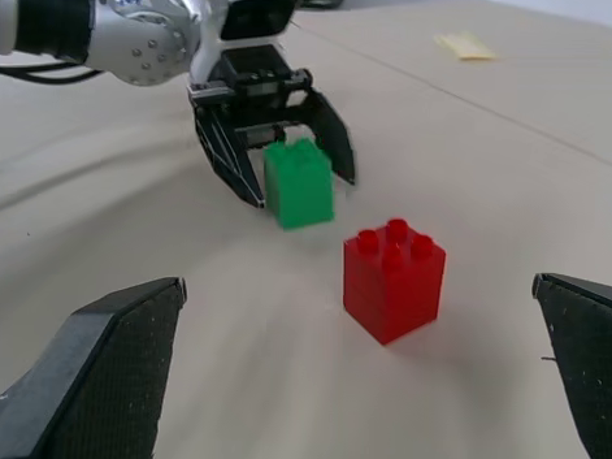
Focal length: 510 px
distance from camera to the point at 92,403 (inches): 2.6
the point at 326,139 distance to camera (inches): 13.0
camera depth of the point at 61,191 (inches): 13.4
